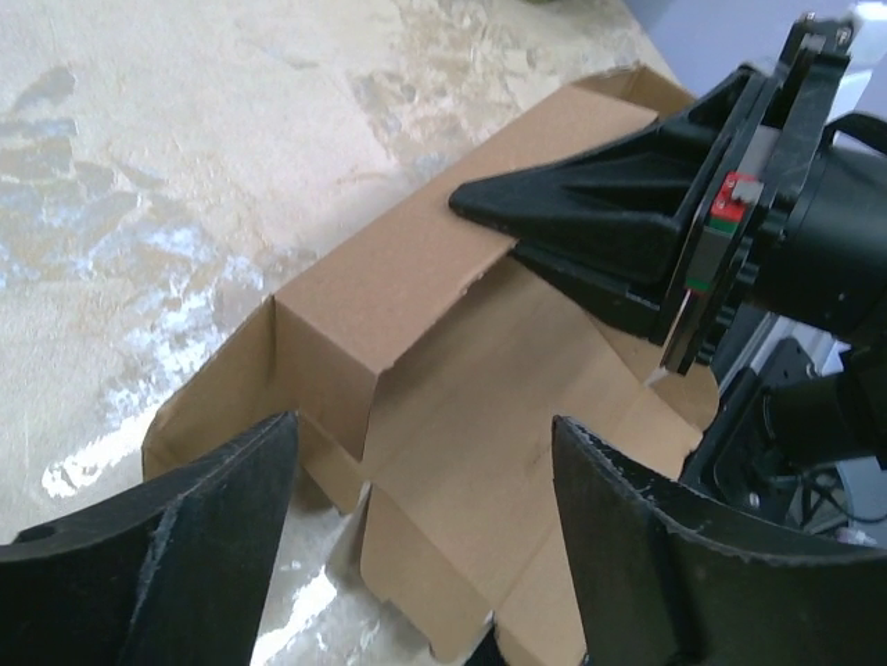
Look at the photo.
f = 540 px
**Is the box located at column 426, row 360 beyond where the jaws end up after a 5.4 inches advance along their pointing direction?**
no

